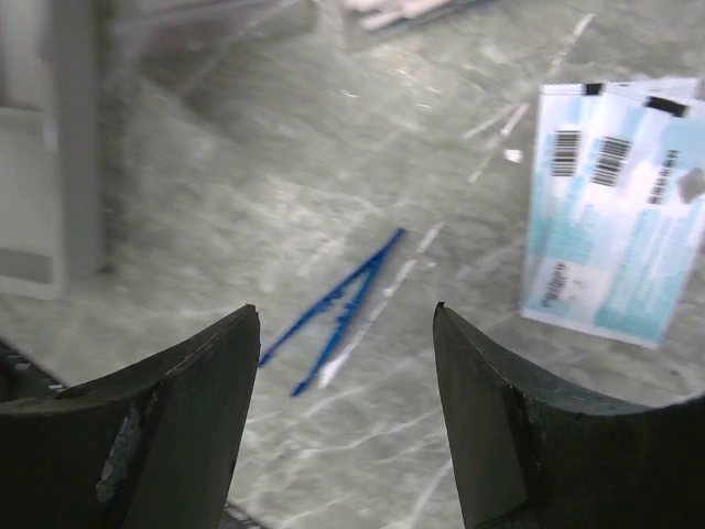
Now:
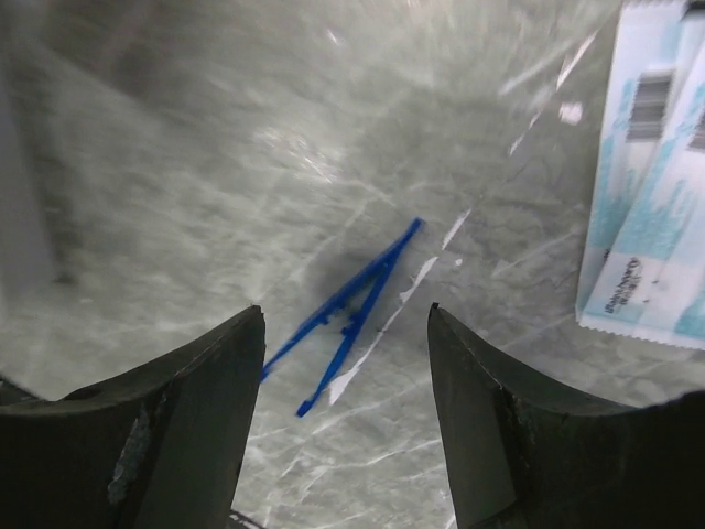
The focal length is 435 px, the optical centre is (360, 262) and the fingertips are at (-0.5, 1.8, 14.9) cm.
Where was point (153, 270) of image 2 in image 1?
[184, 264]
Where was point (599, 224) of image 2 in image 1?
[535, 236]
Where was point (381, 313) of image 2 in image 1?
[368, 306]
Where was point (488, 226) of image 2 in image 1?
[454, 236]
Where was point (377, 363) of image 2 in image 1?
[363, 350]
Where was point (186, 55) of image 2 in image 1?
[237, 99]
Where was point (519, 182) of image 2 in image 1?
[476, 203]
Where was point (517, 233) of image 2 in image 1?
[475, 242]
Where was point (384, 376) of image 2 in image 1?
[369, 362]
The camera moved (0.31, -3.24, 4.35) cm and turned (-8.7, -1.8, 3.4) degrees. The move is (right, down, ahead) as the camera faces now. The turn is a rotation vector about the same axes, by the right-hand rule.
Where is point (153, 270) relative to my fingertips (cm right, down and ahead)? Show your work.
In image 1: (184, 264)
Lens distortion: small
Without the rotation = (184, 264) rotated by (8.7, 1.8, -3.4) degrees = (197, 208)
Disparity in y = 208 - 270 = -62 px
Pixels from centre = 208 - 262 = -54 px
Depth = (focal length * move down - pixels from centre * move ahead) / disparity = (435 * (-3.24) - (-54) * 4.35) / (-62) = (-1409.4 - (-234.9)) / (-62) = -1174.5 / (-62) = 18.9 cm
Right of the camera = (x - centre x) * depth / focal length = (153 - 360) * 18.9 / 435 = -9.0 cm
Down from the camera = (y - centre y) * depth / focal length = (270 - 262) * 18.9 / 435 = 0.3 cm
Offset = (right, down, depth) - fingertips = (-9.0, 0.3, 18.9) - (-0.5, 1.8, 14.9) = (-8.5, -1.5, 4.0) cm
Between the fingers? no
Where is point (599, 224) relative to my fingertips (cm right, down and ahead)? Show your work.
In image 1: (535, 236)
Lens distortion: small
Without the rotation = (535, 236) rotated by (8.7, 1.8, -3.4) degrees = (551, 157)
Disparity in y = 157 - 224 = -67 px
Pixels from centre = 157 - 262 = -105 px
Depth = (focal length * move down - pixels from centre * move ahead) / disparity = (435 * (-3.24) - (-105) * 4.35) / (-67) = (-1409.4 - (-456.75)) / (-67) = -952.65 / (-67) = 14.2 cm
Right of the camera = (x - centre x) * depth / focal length = (599 - 360) * 14.2 / 435 = 7.8 cm
Down from the camera = (y - centre y) * depth / focal length = (224 - 262) * 14.2 / 435 = -1.2 cm
Offset = (right, down, depth) - fingertips = (7.8, -1.2, 14.2) - (-0.5, 1.8, 14.9) = (8.3, -3.0, -0.7) cm
Between the fingers? no
